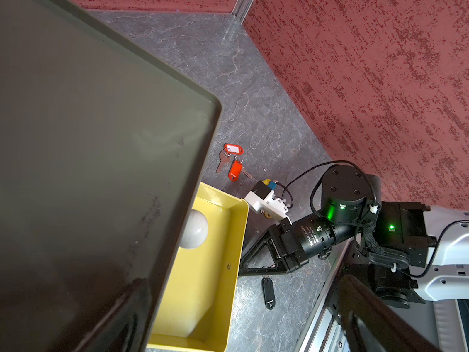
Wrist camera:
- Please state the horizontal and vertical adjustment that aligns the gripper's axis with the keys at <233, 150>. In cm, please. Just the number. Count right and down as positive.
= -2.1, 6.6
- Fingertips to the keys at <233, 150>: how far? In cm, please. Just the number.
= 36.0
